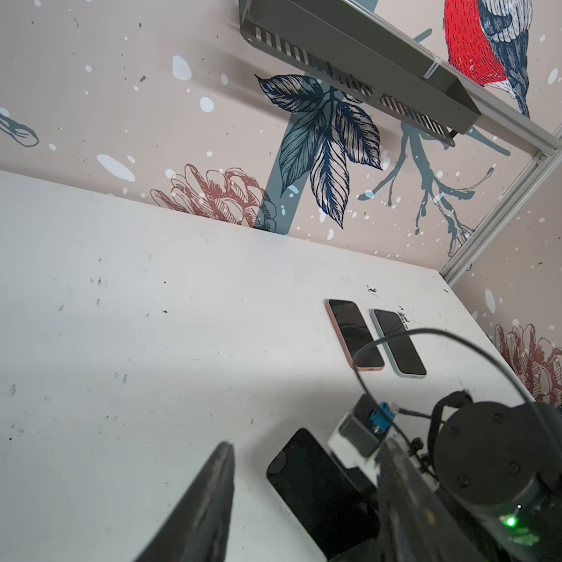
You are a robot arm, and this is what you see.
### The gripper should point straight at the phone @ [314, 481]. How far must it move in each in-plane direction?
Right by 0.012 meters; down by 0.232 meters.

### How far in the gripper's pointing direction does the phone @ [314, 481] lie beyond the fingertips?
0.137 meters.

